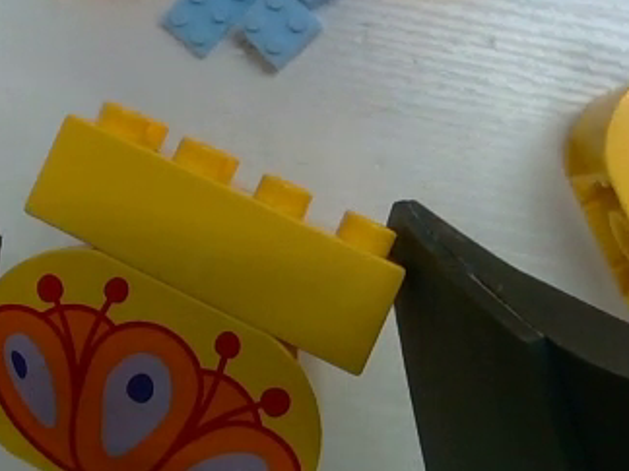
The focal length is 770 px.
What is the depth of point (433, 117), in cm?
19.3
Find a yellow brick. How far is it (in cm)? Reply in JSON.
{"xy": [235, 249], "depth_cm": 12.7}
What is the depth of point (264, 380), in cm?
12.3
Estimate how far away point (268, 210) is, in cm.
12.7
